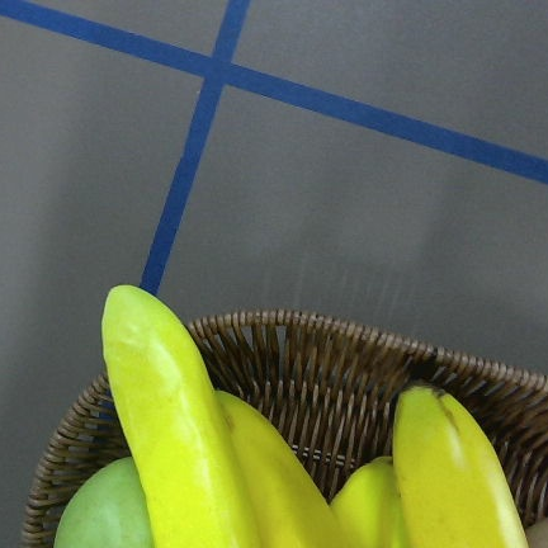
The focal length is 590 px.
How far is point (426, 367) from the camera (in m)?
0.245
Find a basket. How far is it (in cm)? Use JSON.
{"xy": [326, 377], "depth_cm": 26.8}
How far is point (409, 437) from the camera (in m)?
0.210
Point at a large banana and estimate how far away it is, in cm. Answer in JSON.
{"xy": [467, 535], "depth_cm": 19.3}
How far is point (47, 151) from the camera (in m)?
0.297
